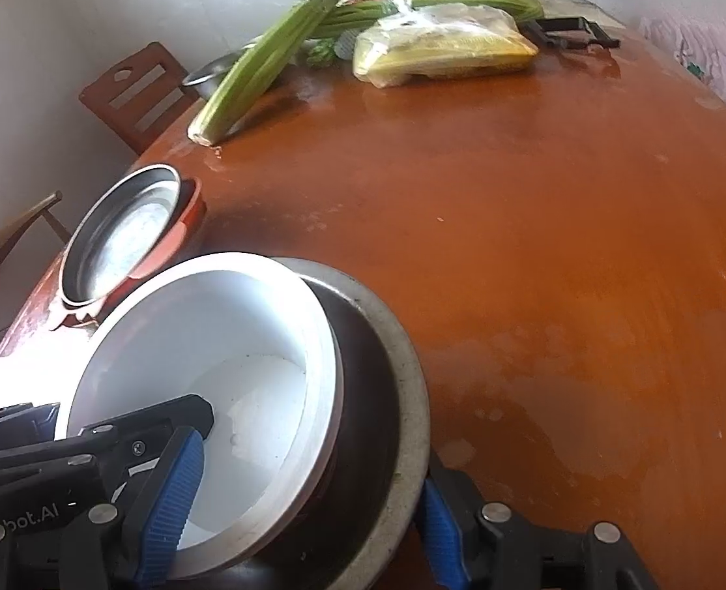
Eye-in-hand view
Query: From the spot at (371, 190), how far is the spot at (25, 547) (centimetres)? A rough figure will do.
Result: 28 centimetres
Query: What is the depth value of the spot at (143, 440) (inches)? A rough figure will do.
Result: Roughly 4 inches.
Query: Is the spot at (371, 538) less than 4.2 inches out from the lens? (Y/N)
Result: Y.
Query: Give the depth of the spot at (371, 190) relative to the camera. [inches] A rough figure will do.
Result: Close to 11 inches.
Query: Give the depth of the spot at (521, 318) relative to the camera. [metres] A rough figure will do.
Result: It's 0.19 metres away.
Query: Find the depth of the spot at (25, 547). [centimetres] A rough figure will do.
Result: Roughly 5 centimetres from the viewpoint.
